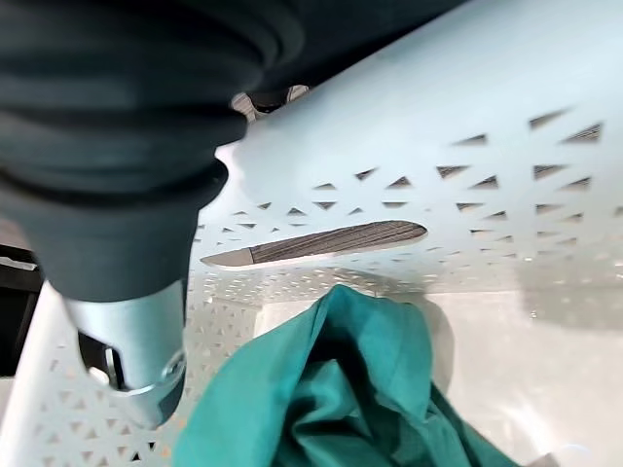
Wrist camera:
Determine whether point <40, 26> is positioned farther from the camera than point <323, 216>.
=> No
So how far is point <370, 85> from point <473, 84>? (in cm)
=> 2.2
As seen in the photo, which lies farther from the camera: point <547, 293> or point <585, 174>?
=> point <547, 293>
What's the depth to point <370, 85>? (in cm)
=> 7.1
How far from point <40, 26> is point <585, 174>? (in cm)
=> 10.9
What's the spatial distance between point <547, 293> and point <177, 286>? (in cm)
=> 19.1
How far is point <473, 84> from me, looking through this camera? (in cm)
=> 6.7
I need to know if point <177, 286> is closer than 20 cm to the camera.
=> Yes
